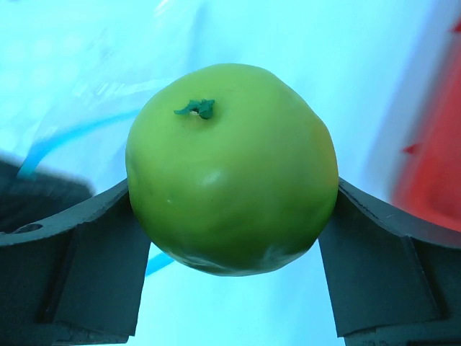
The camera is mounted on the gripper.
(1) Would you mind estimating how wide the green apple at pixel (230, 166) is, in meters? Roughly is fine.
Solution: 0.08
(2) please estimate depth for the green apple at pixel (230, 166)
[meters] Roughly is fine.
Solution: 0.09
